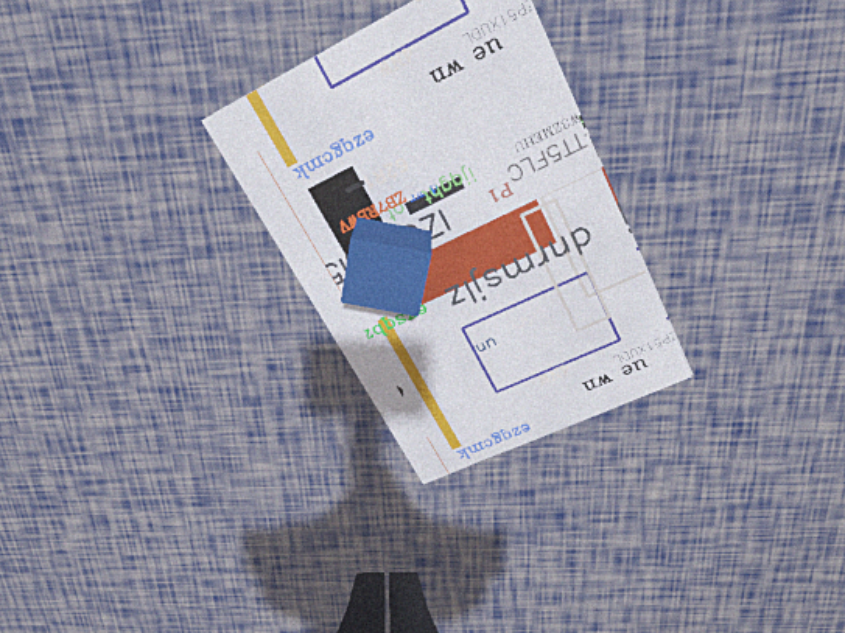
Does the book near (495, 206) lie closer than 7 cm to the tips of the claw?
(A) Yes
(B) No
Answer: B
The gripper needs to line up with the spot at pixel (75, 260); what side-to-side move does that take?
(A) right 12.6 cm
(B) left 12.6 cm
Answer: B
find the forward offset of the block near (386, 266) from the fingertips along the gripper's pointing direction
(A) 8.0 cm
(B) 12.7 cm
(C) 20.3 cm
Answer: B
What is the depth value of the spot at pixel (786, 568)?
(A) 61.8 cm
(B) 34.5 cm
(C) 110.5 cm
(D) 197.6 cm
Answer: B
